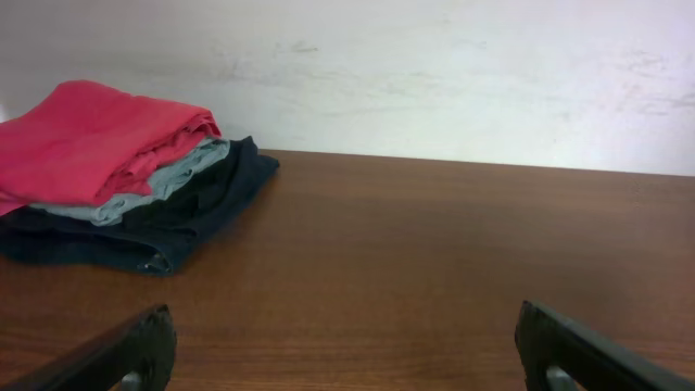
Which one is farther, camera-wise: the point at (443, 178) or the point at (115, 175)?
The point at (443, 178).
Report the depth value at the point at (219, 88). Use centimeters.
57.0 cm.
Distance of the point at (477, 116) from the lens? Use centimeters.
60.2 cm.
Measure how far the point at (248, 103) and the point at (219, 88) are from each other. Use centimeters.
4.9 cm.
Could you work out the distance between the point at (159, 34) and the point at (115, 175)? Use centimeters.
30.3 cm.
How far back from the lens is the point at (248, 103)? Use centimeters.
58.4 cm.
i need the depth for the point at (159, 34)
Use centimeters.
52.9 cm.
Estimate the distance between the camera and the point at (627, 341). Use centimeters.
31.2 cm.
